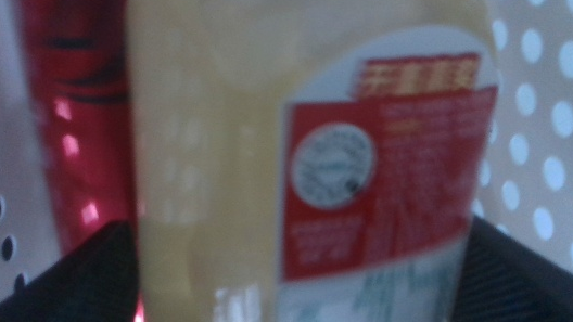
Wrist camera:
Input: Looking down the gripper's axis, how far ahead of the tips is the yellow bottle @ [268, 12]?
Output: 0.045 m
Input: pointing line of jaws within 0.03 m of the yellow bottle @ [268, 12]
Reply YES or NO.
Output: NO
